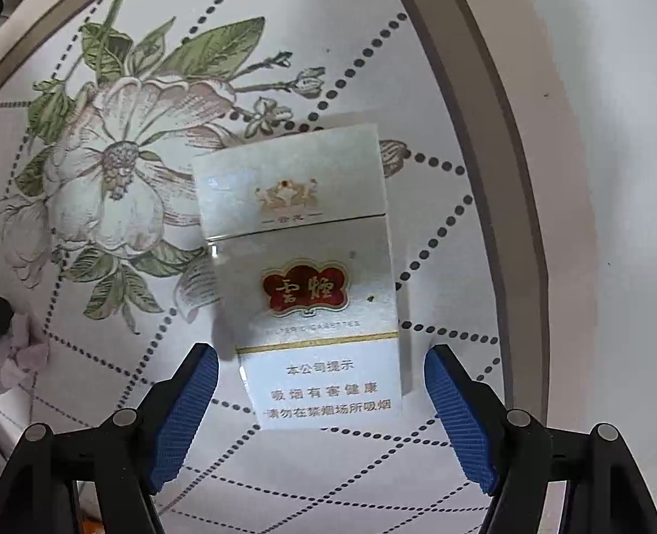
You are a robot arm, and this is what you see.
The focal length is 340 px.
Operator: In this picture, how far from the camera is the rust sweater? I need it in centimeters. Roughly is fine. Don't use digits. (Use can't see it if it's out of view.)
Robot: can't see it
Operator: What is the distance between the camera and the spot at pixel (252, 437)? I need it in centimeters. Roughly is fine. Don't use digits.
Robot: Nineteen centimetres
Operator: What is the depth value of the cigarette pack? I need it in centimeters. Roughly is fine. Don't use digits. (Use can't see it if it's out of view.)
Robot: Fifteen centimetres
